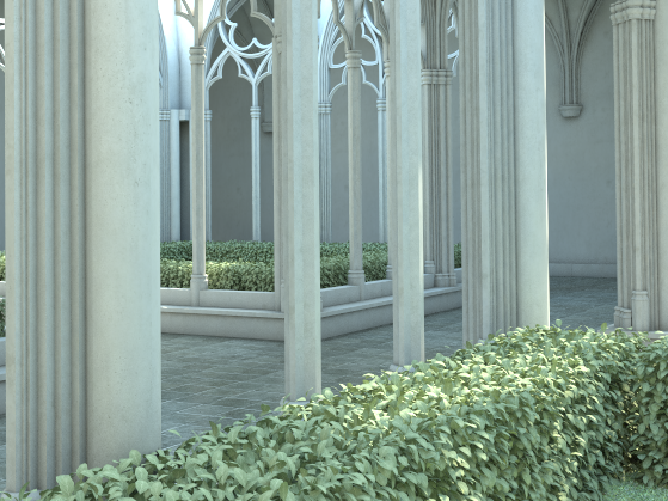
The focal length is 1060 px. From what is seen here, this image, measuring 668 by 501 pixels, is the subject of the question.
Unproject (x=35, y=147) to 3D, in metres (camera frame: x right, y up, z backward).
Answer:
(-1.08, 0.37, -3.79)

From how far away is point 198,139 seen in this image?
15059 millimetres

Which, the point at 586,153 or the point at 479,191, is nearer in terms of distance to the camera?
the point at 479,191

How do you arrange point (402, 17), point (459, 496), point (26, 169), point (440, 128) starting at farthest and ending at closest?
point (440, 128) → point (402, 17) → point (459, 496) → point (26, 169)

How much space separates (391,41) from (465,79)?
5.42 feet

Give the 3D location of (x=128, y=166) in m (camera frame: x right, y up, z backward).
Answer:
(-0.75, 0.30, -3.83)

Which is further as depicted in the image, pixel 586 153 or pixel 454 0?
pixel 586 153

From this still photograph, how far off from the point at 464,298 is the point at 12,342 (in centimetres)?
492

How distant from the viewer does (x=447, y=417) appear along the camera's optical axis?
182 inches

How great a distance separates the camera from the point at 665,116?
11.8 m

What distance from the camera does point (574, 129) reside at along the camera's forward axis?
2523cm

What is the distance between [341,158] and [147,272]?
2462 centimetres

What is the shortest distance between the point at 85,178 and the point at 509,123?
4599mm

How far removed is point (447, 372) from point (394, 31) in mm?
2117

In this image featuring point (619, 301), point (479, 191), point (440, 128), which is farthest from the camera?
point (440, 128)

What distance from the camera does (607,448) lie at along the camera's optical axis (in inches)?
274

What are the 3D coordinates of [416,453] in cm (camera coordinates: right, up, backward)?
(31, -77, -410)

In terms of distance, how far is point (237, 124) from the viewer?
2996cm

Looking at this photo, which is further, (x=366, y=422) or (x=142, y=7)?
(x=366, y=422)

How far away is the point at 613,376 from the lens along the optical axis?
667 centimetres

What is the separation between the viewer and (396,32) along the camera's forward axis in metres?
6.51

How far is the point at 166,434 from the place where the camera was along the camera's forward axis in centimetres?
845

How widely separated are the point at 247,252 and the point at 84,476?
20040 mm
